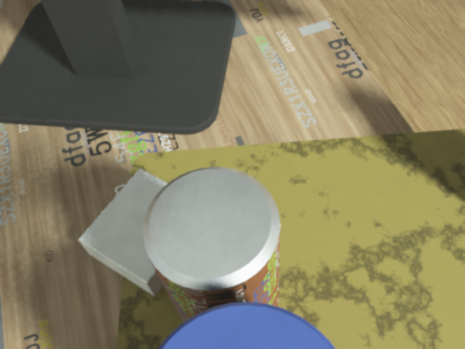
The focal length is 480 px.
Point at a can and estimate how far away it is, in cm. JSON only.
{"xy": [214, 240], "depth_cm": 22.0}
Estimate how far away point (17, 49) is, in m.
0.473
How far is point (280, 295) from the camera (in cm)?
32.8
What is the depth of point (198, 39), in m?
0.462
